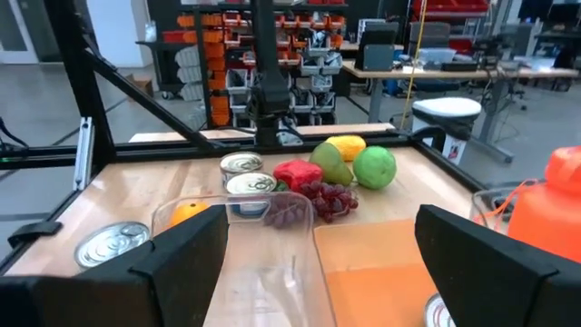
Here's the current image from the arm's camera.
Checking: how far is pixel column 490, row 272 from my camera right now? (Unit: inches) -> 2.7 in.
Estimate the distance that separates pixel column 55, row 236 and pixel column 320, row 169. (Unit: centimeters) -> 41.1 cm.
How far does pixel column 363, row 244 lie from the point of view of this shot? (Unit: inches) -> 14.4 in.
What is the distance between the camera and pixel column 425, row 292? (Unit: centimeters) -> 34.3 cm.
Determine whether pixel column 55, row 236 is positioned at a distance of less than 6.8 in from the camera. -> No.
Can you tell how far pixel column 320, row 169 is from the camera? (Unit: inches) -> 19.6 in.
